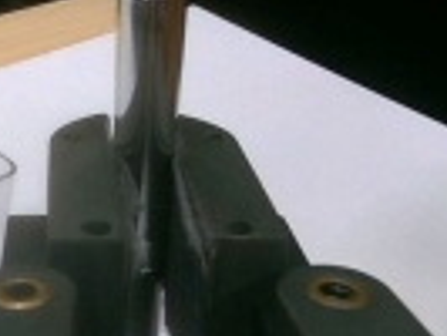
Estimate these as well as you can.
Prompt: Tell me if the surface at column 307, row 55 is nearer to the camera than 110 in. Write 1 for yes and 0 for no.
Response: 1

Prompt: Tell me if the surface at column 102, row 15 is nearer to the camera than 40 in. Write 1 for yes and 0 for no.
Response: 1

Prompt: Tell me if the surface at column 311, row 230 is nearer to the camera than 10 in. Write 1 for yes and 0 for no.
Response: 0

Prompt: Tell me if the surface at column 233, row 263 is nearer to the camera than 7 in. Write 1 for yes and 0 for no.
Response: 1

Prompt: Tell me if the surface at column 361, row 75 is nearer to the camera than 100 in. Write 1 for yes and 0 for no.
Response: 1

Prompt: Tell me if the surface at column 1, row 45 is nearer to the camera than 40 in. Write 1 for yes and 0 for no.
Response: 1

